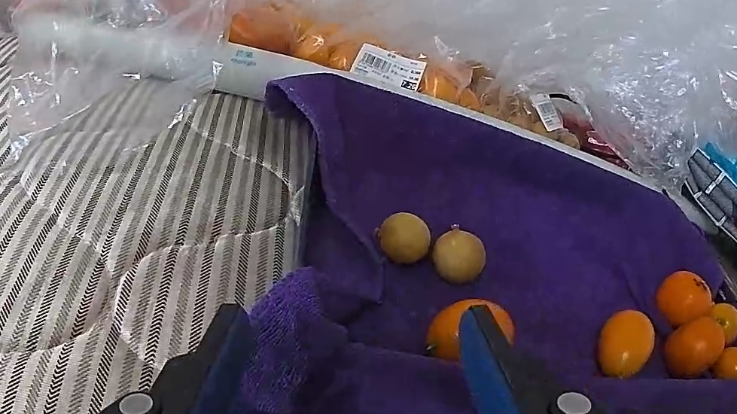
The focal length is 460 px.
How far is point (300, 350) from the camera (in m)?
0.132
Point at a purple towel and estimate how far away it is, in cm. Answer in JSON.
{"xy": [581, 242], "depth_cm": 29.6}
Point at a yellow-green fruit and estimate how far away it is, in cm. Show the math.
Location: (401, 235)
Endpoints: (385, 219), (423, 257)
Apparent size = sqrt((423 - 385)**2 + (257 - 219)**2) = 54 px
Real size ~ 2.6 cm
Distance from the camera = focal length * real size / apparent size = 460 * 2.6 / 54 = 22.1 cm
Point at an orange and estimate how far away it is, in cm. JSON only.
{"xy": [682, 296], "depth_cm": 24.1}
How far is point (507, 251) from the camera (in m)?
0.263
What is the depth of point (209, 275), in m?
0.190
